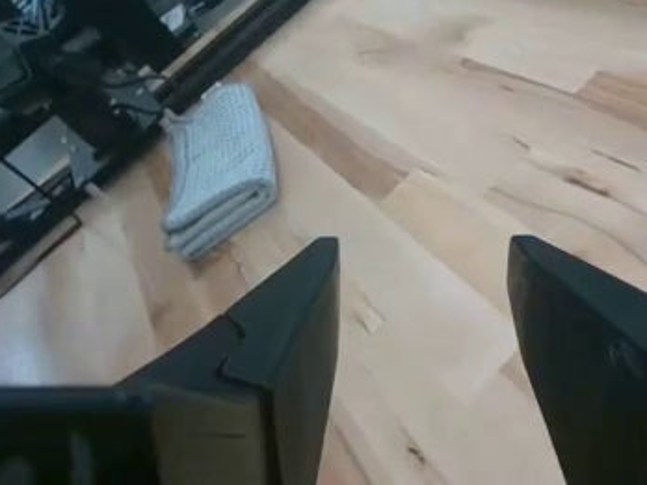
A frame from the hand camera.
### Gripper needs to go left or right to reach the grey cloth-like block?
Left!

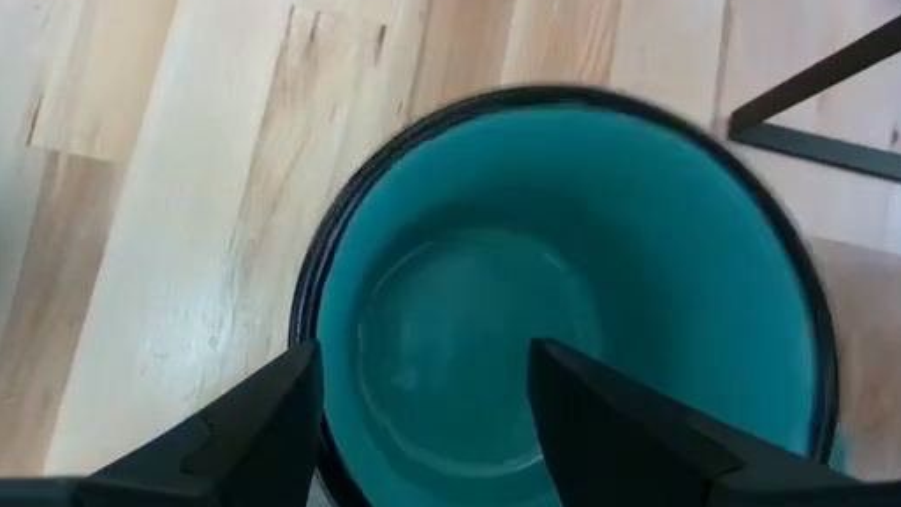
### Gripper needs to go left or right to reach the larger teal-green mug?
Right!

